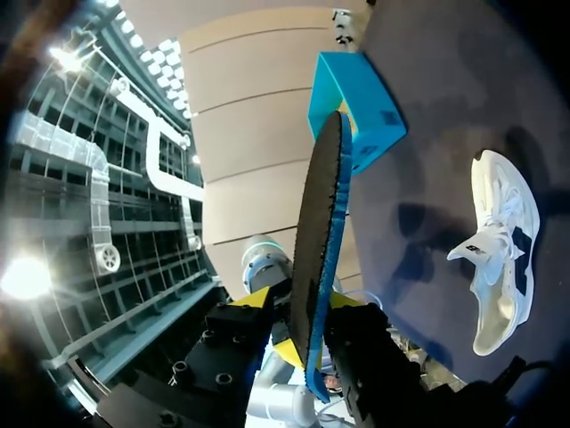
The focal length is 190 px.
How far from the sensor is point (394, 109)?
35.9 cm

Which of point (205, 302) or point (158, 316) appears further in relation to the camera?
point (205, 302)

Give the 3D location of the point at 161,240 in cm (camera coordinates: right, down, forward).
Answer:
(-443.1, 68.2, 494.0)

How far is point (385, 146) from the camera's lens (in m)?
0.448

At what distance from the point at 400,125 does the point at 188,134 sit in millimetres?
7180

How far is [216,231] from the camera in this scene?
1636 millimetres

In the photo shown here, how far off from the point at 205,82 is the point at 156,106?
4.701 meters

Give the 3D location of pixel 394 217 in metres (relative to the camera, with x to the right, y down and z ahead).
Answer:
(0.301, -0.007, 0.529)

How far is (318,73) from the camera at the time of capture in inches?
17.73

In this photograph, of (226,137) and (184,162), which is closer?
(226,137)

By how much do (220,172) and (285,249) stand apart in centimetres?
104.8

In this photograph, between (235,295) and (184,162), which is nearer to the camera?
(235,295)

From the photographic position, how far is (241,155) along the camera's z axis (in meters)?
1.796

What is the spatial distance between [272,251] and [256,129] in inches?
68.49

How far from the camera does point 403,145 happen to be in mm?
396

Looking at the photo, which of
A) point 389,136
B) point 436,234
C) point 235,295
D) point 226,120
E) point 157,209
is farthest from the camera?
point 157,209

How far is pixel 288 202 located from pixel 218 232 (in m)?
0.708

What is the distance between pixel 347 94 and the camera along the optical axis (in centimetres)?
35.3

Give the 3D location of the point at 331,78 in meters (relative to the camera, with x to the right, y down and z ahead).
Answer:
(0.111, -0.455, 0.472)

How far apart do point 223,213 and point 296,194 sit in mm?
723

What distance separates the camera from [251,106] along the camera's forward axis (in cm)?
164.9

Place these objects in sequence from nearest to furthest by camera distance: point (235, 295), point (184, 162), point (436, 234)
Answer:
point (436, 234), point (235, 295), point (184, 162)

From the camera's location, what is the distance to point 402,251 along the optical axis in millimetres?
512
